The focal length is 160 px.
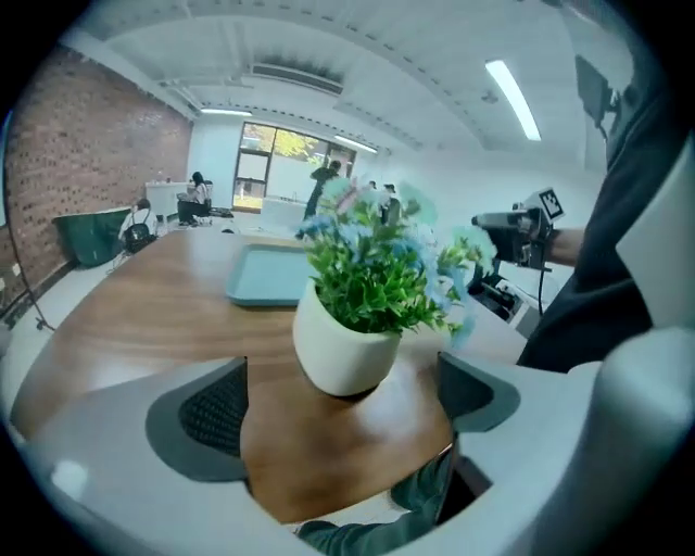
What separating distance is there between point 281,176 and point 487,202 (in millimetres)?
5202

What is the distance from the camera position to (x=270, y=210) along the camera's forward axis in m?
3.679

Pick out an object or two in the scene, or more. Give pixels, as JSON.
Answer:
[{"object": "flower", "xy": [375, 262]}]

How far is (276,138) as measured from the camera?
3684mm

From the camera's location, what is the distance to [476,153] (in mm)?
2164

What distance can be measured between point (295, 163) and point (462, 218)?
4.712m

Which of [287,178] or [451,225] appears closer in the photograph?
[451,225]

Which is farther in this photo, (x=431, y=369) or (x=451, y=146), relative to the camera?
(x=451, y=146)

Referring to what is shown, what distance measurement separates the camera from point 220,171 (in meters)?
3.394

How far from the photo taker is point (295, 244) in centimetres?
51.9

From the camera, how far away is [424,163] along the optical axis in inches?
128.77

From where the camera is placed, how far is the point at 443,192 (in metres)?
2.894

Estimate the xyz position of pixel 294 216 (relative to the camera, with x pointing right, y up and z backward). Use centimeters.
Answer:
(-136.0, 159.6, -399.3)

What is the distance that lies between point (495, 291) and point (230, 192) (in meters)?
6.063

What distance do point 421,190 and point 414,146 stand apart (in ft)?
4.115

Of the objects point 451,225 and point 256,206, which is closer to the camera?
point 451,225

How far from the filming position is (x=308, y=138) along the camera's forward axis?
399.5cm

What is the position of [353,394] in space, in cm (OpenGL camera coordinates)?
(0.6, -11.7, -14.3)
